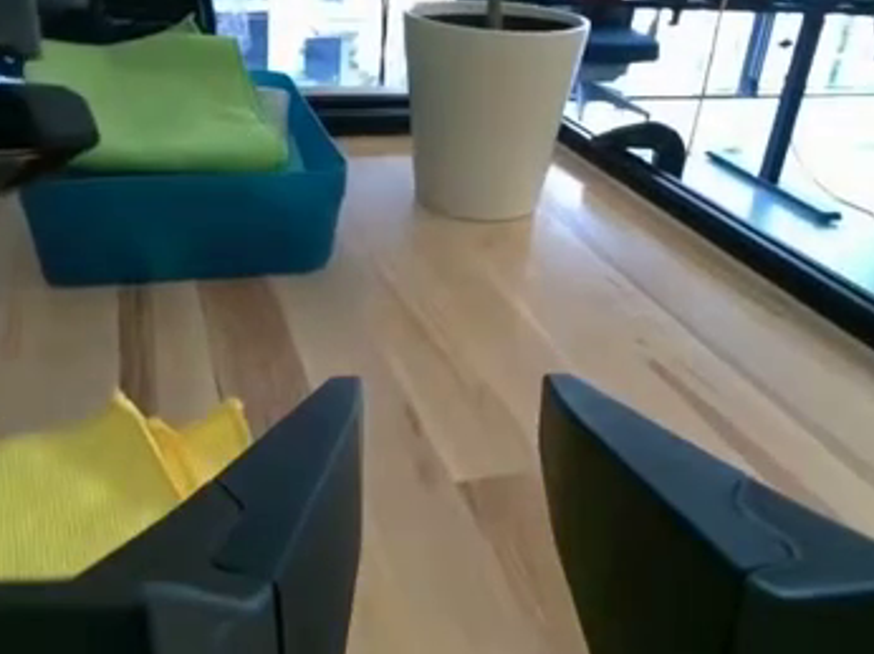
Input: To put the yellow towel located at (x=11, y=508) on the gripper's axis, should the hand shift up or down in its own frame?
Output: In the gripper's own frame, the vertical direction toward the yellow towel located at (x=11, y=508) is down.
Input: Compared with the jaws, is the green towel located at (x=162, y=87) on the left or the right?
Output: left
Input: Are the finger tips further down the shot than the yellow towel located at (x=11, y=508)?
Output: No.
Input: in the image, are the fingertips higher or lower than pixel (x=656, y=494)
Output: In the image, the fingertips appear higher than pixel (x=656, y=494).
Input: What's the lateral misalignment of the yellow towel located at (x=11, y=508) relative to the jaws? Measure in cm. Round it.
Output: Roughly 14 cm to the left.
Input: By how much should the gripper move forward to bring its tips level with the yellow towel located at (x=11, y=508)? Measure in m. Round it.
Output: The yellow towel located at (x=11, y=508) is 0.15 m ahead.
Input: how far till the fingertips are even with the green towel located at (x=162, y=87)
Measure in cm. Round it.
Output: Approximately 38 cm.
